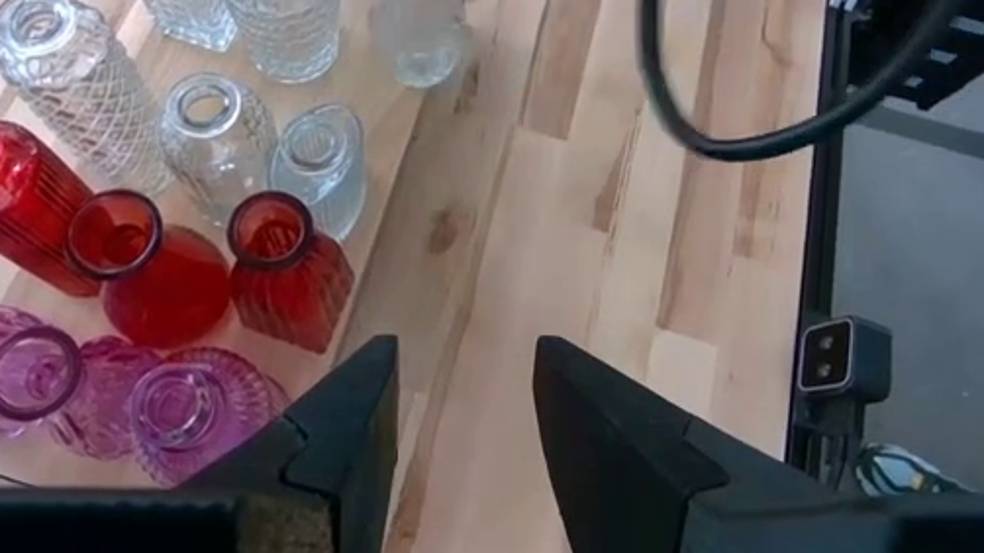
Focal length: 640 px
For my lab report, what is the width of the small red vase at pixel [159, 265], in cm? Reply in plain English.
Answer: From the image, the width of the small red vase at pixel [159, 265] is estimated at 5.8 cm.
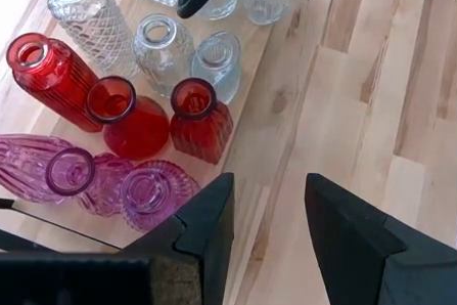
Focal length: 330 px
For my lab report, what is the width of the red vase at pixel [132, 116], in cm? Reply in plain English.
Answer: From the image, the width of the red vase at pixel [132, 116] is estimated at 5.9 cm.
